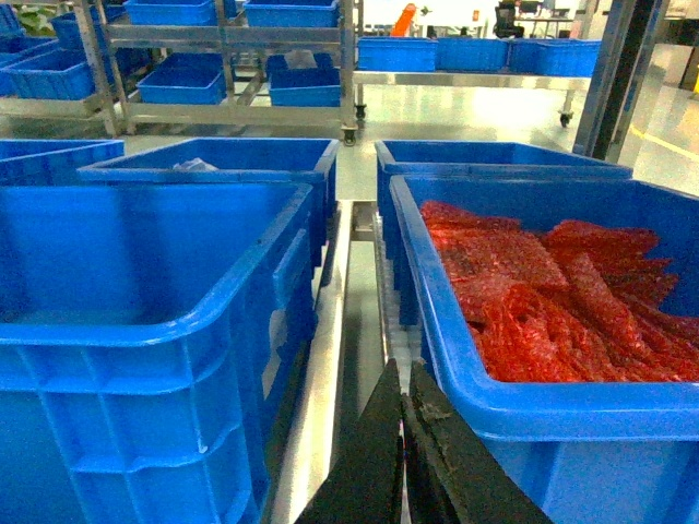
<question>For the log: distance between point [508, 302] and the rail near [327, 359] (inches)? No need to be exact.</question>
<answer>Approximately 7 in.</answer>
<question>For the log: distance between point [627, 242] and point [122, 468] (inches)? No need to be exact.</question>
<answer>Approximately 22 in.</answer>
<question>For the log: distance between point [483, 408] and point [375, 426] (inches)? No need to be exact.</question>
<answer>Approximately 4 in.</answer>
<question>For the log: distance between point [154, 224] and point [615, 285] (inches)? No need to be exact.</question>
<answer>Approximately 21 in.</answer>
<question>I'd like the distance from the camera to the rail near [327, 359]. (in inches) No need to be exact.</question>
<answer>18 in.</answer>
<question>Distance of point [122, 468] from the lens (inches)? No need to be exact.</question>
<answer>I'd say 8 in.</answer>
<question>In terms of depth, which comes first from the camera: point [615, 285] or point [483, 408]?</question>
<answer>Pretty sure it's point [483, 408].</answer>
<question>Given 20 in, is point [508, 302] nearer the camera than that?</question>
<answer>yes</answer>
